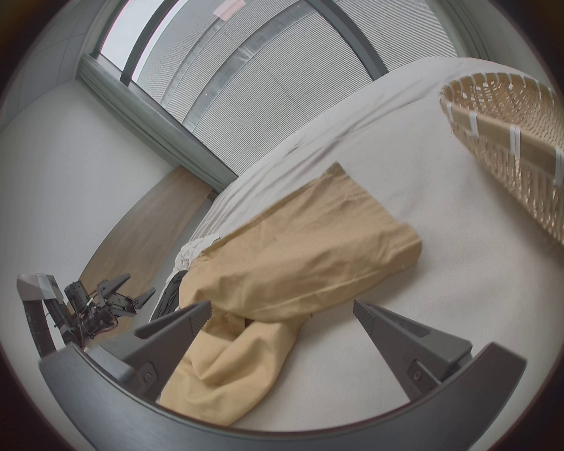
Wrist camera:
range to the spot at <333, 127> (millimetres): 438
3D dist the spot at <179, 247> to the spot at <332, 262> (millimetres): 1154
distance from camera to the spot at <332, 276> (millimetres): 118
which farther the spot at <245, 292> or the spot at <179, 247>: spot at <179, 247>
deeper object, the spot at <332, 262> vs the spot at <221, 103>: spot at <221, 103>
the spot at <163, 223> range from camera (millimetres): 906
the spot at <333, 127> to the spot at <245, 292> dist (millimetres): 532
